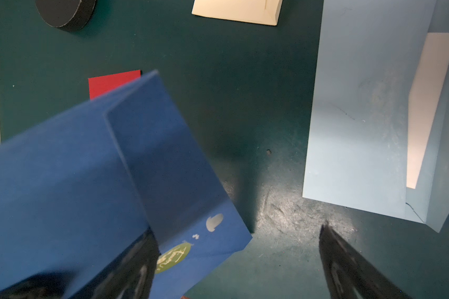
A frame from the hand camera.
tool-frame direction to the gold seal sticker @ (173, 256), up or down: down
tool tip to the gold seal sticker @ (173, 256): 2.2 inches
